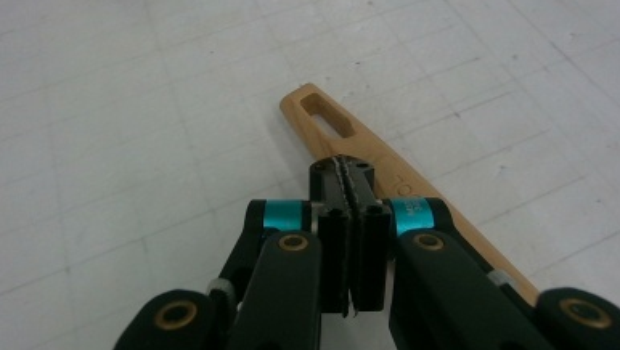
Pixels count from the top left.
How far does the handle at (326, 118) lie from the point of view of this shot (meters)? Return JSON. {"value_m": 0.122}
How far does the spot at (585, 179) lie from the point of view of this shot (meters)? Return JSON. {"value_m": 0.117}
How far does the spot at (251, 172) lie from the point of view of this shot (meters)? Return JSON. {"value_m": 0.120}
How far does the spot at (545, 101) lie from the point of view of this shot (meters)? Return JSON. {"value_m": 0.131}
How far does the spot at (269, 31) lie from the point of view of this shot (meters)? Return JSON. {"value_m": 0.149}
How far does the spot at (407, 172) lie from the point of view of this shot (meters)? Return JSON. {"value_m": 0.099}
